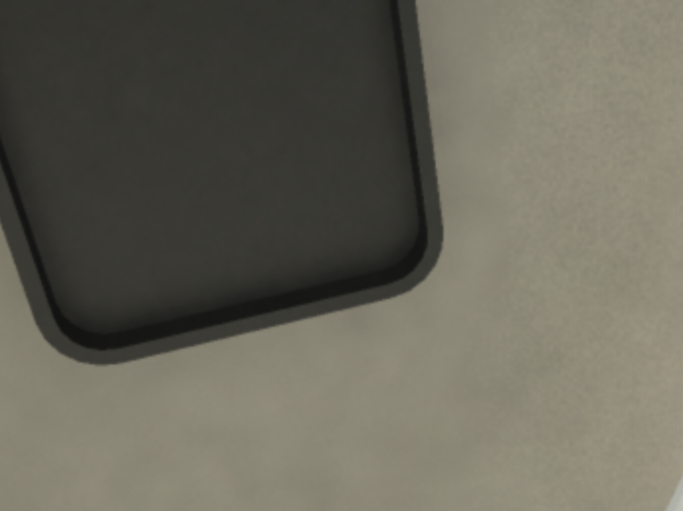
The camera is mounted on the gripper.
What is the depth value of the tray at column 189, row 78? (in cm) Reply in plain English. The tray at column 189, row 78 appears at a camera distance of 26.0 cm.
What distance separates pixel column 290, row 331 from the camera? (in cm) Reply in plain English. Pixel column 290, row 331 has a depth from the camera of 30.1 cm.
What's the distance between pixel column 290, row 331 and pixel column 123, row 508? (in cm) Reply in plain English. Taking depth into account, pixel column 290, row 331 and pixel column 123, row 508 are 8.1 cm apart.
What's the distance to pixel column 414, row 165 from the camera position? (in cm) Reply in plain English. The photo places pixel column 414, row 165 at a depth of 27.8 cm.
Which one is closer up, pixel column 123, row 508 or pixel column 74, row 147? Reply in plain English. Of pixel column 123, row 508 and pixel column 74, row 147, the one in front from the camera's view is pixel column 74, row 147.
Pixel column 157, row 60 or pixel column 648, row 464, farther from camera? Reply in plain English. Of the pair pixel column 157, row 60 and pixel column 648, row 464, the one farther out is pixel column 648, row 464.
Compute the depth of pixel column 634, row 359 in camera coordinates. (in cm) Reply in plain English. In this image, the depth of pixel column 634, row 359 is roughly 33.2 cm.
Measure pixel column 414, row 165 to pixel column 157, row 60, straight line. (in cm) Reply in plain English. The vector from pixel column 414, row 165 to pixel column 157, row 60 has a length of 7.7 cm.
